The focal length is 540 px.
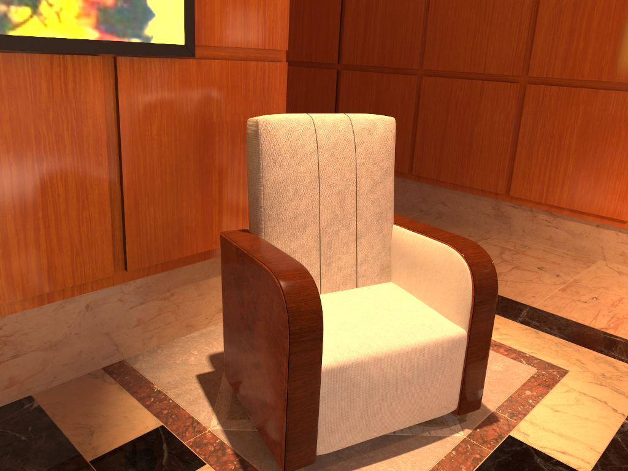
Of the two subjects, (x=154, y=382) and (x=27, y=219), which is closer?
(x=27, y=219)

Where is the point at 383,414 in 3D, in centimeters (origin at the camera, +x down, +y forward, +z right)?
(59, 161, 21)

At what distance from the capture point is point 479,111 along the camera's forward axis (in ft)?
12.5

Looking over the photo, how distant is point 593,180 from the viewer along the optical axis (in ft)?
11.0

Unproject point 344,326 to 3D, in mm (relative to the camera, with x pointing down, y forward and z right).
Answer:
(338, 1630, 91)

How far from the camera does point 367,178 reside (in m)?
1.89

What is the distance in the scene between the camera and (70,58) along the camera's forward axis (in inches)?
65.2

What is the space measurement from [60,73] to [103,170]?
1.09 ft

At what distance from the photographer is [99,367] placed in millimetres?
2019

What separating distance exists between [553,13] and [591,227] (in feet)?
4.44

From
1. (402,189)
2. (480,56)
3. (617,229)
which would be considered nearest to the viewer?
(617,229)

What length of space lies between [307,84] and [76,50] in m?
3.41

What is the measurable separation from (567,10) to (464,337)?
251 cm

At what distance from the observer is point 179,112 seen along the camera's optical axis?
1.97 m

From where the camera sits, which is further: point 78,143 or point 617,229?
point 617,229

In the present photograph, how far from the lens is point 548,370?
2164mm

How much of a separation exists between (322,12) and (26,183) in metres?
3.51

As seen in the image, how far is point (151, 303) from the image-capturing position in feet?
6.95

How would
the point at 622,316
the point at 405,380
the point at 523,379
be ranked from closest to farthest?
the point at 405,380 → the point at 523,379 → the point at 622,316

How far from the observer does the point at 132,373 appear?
200 centimetres

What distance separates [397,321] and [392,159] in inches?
23.7

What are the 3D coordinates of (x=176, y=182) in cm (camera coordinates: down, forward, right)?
(-12, 203, -51)

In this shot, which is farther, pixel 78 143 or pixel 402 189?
pixel 402 189
